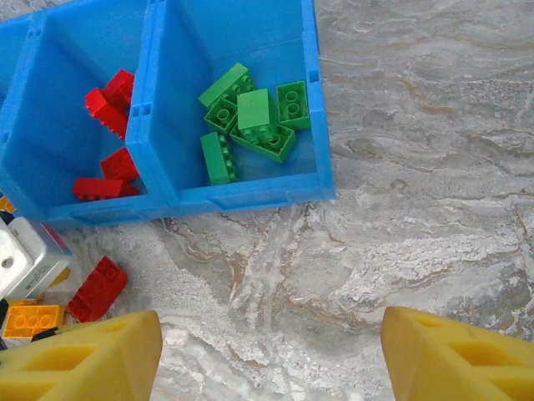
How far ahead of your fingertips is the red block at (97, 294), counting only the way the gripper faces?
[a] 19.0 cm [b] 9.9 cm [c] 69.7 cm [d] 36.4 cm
[a]
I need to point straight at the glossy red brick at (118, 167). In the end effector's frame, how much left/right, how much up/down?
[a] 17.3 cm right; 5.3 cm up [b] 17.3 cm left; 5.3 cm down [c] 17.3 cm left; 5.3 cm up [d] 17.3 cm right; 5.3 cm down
[b]
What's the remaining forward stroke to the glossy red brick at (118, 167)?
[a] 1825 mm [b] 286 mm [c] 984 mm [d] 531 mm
[b]
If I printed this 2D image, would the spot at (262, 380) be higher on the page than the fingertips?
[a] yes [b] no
[b]
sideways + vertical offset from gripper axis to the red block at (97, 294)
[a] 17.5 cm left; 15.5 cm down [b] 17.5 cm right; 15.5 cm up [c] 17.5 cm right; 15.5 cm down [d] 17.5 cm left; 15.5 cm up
[a]
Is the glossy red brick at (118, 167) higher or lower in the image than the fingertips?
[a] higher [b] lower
[a]
